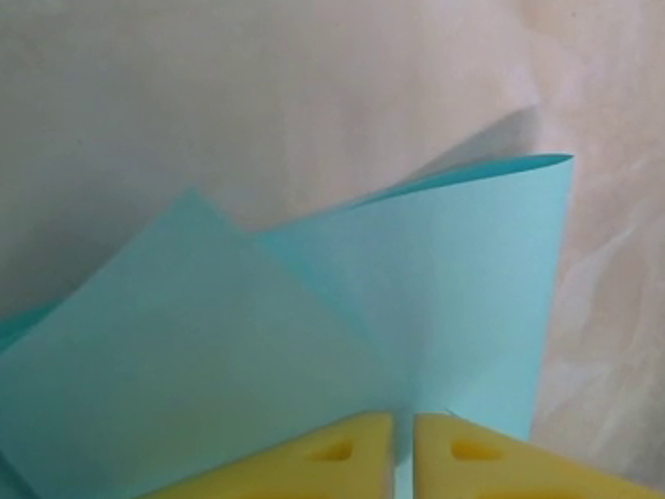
- I need to know if pixel (x=507, y=137) is closer than 14 centimeters to the camera. Answer in JSON.
- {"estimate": true}
- Estimate how far from the lens pixel (x=572, y=47) is. (in cm) Answer in JSON.
- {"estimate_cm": 9.4}
- How far away does pixel (x=314, y=382) sit from the point where this was shot? (in cm) Answer in JSON.
- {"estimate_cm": 8.1}
- What is the distance between the camera and pixel (x=495, y=131)? (in cm) Answer in JSON.
- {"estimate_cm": 8.9}
